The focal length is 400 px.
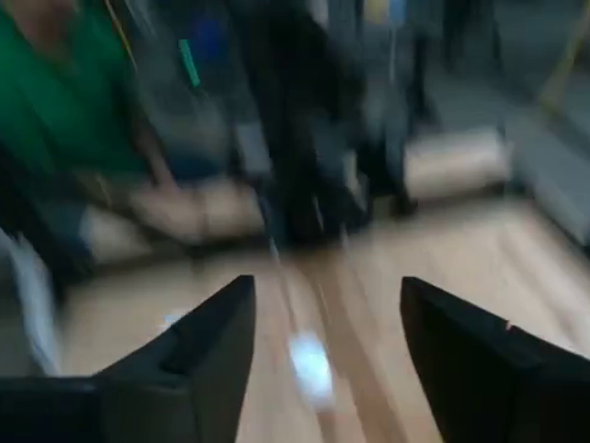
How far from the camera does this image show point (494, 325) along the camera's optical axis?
75 millimetres

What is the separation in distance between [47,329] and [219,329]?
0.555 meters

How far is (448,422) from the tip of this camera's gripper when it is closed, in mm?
42

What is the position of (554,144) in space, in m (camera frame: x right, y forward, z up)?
(1.473, 2.230, 0.436)

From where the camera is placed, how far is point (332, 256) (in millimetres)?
591

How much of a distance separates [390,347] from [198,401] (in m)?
0.454

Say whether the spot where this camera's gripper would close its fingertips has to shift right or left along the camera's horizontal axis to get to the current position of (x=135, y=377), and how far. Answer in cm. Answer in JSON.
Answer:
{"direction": "left", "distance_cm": 3.4}

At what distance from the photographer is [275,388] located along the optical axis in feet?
1.494

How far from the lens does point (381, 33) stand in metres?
0.285

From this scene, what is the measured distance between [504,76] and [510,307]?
2.903m

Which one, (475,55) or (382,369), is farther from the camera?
(475,55)

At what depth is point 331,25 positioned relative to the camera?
0.276 meters

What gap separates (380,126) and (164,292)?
40.0 centimetres

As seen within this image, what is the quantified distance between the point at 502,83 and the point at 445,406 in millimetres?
3224

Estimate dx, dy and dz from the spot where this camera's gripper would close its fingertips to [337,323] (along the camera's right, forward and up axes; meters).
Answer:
(0.043, 0.400, -0.111)

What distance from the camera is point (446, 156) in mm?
719

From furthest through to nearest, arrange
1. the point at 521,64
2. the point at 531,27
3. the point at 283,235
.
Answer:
the point at 531,27, the point at 521,64, the point at 283,235

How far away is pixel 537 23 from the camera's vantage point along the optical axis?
10.508 feet

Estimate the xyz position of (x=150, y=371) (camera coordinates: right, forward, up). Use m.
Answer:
(-0.022, 0.059, -0.022)

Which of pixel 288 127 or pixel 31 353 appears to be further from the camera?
pixel 31 353

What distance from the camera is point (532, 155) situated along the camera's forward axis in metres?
2.175

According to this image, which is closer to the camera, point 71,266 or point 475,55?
point 71,266

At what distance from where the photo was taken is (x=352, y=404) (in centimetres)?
43.4

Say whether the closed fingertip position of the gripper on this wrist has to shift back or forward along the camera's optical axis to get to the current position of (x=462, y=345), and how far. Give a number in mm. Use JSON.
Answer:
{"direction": "back", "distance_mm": 36}

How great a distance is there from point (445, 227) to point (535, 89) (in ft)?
8.762

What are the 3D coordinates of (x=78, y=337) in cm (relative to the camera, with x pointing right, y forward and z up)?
(-28.9, 52.8, -15.5)

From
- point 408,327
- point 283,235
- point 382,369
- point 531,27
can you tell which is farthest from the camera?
point 531,27
